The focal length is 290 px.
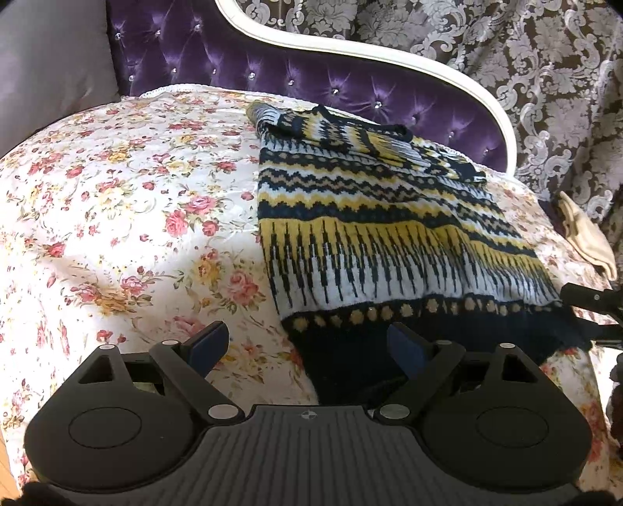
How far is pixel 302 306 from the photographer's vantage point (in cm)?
20.2

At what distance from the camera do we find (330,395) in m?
0.17

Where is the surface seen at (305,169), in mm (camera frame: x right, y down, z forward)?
(-3, -101, 313)

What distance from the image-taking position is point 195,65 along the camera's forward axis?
510 millimetres

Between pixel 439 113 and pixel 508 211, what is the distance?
0.26 metres

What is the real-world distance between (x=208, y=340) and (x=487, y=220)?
1.259 ft

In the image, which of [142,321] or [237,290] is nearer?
[142,321]

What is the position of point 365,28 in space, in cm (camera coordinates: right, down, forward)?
(13.2, -53.0, 49.5)

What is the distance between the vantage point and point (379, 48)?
0.49 m

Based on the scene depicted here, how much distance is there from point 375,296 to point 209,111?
0.41 metres

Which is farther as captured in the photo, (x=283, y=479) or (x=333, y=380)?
(x=333, y=380)

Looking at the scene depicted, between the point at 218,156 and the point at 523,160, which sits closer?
the point at 218,156

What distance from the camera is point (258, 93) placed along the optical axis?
1.722 ft

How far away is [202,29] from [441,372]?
0.73 meters

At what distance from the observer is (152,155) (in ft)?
0.94

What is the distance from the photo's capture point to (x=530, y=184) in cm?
60.9

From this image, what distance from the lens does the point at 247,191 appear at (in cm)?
27.2

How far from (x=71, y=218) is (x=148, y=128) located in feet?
0.63

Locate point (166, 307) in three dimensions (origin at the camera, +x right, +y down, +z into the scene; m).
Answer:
(-0.100, 0.034, 0.187)

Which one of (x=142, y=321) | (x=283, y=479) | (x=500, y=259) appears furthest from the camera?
(x=500, y=259)

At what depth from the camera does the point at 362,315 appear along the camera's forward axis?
20.3 cm

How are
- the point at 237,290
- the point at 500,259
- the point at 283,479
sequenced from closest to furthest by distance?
1. the point at 283,479
2. the point at 237,290
3. the point at 500,259

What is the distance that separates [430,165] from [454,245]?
0.20 meters
